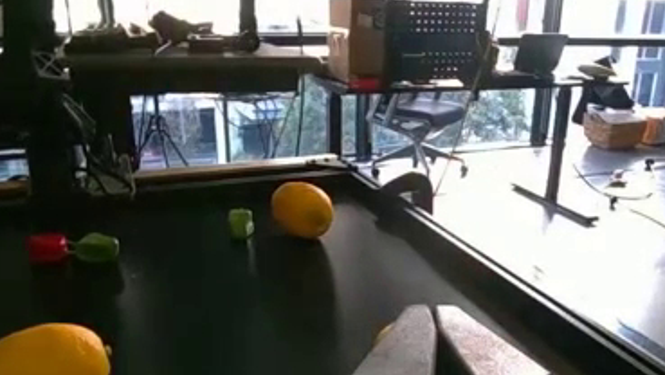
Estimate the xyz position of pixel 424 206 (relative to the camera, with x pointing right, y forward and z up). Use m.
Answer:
(0.122, 0.762, -0.026)

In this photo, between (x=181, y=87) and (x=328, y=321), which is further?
(x=181, y=87)

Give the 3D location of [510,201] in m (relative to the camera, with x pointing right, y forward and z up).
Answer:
(1.108, 3.537, -0.085)

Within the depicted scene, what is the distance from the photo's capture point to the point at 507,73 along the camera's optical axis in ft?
9.38

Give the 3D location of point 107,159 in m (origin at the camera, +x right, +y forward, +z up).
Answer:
(-0.285, 0.779, 0.034)

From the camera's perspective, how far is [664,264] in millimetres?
2641

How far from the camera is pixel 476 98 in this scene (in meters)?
2.76

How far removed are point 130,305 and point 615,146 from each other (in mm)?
5021

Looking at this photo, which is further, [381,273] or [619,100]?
[619,100]

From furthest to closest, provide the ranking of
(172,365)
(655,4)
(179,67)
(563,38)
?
1. (655,4)
2. (563,38)
3. (179,67)
4. (172,365)

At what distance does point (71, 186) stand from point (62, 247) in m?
0.15

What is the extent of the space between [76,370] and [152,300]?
0.17m

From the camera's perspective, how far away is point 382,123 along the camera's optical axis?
3.78 meters

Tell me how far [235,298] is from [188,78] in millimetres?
671

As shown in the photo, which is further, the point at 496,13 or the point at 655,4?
the point at 655,4

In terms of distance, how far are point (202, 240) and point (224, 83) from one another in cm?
54.8

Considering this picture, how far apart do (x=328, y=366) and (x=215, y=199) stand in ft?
1.34

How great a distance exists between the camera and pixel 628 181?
395.7cm

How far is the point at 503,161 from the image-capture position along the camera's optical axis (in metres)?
4.41

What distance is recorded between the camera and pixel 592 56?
467.3 cm

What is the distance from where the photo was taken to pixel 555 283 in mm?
2444

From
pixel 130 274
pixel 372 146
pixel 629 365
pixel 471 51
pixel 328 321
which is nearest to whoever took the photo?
pixel 629 365

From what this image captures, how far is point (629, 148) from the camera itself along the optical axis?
4814mm
